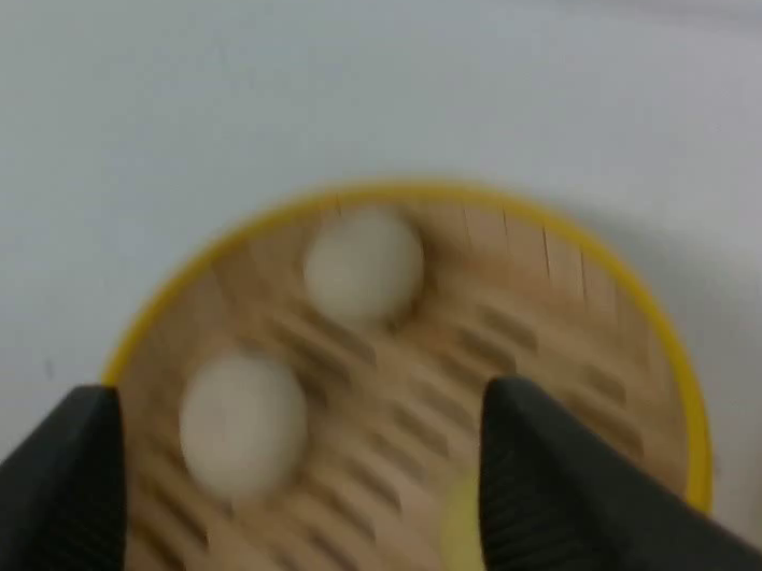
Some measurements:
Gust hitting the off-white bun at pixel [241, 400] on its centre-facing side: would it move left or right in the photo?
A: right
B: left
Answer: B
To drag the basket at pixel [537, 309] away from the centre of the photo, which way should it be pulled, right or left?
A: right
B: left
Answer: A
